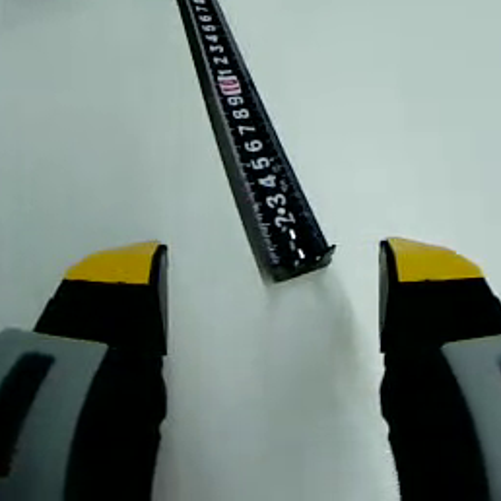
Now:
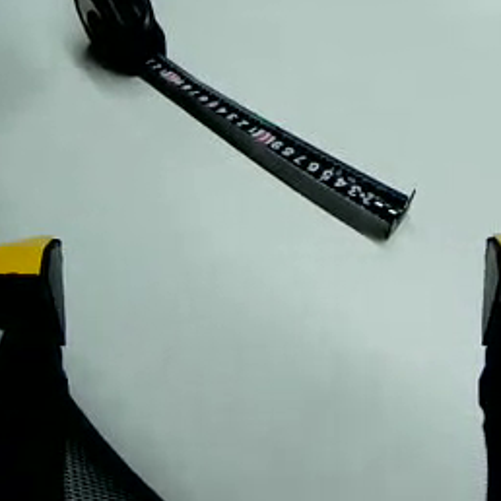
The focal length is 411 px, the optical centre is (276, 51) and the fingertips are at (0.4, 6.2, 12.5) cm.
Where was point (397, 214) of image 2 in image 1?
[304, 260]
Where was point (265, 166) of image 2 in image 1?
[212, 118]
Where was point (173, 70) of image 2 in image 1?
out of view
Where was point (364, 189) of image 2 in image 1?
[288, 204]
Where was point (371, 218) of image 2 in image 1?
[267, 249]
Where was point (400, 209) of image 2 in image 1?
[312, 256]
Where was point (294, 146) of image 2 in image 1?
[251, 110]
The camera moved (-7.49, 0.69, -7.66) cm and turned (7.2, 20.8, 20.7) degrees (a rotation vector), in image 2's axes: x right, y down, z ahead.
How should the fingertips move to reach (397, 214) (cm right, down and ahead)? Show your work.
In image 1: (304, 260)
Lens distortion: large, but it has little effect on this depth
With the camera's turn undone = (304, 260) rotated by (-7.2, -20.8, -20.7) degrees = (241, 333)
Disparity in x = 241 - 397 = -156 px
Pixels from centre = 241 - 276 = -35 px
Depth = (focal length * move right - pixels from centre * move ahead) / disparity = (411 * (-7.49) - (-35) * (-7.66)) / (-156) = (-3078.39 - 268.1) / (-156) = -3346.49 / (-156) = 21.5 cm
Right of the camera ≈ 6.9 cm
Down from the camera ≈ 9.3 cm
Offset = (right, down, depth) - fingertips = (6.9, 9.3, 21.5) - (0.4, 6.2, 12.5) = (6.5, 3.1, 9.0) cm
Between the fingers? no
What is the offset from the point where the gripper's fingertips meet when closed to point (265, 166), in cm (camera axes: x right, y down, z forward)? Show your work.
In image 1: (212, 118)
Lens distortion: small
With the camera's turn undone = (212, 118) rotated by (-7.2, -20.8, -20.7) degrees = (85, 235)
Disparity in x = 85 - 265 = -180 px
Pixels from centre = 85 - 276 = -191 px
Depth = (focal length * move right - pixels from centre * move ahead) / disparity = (411 * (-7.49) - (-191) * (-7.66)) / (-180) = (-3078.39 - 1463.06) / (-180) = -4541.45 / (-180) = 25.2 cm
Right of the camera ≈ -0.7 cm
Down from the camera ≈ 7.2 cm
Offset = (right, down, depth) - fingertips = (-0.7, 7.2, 25.2) - (0.4, 6.2, 12.5) = (-1.1, 1.0, 12.7) cm
Between the fingers? no
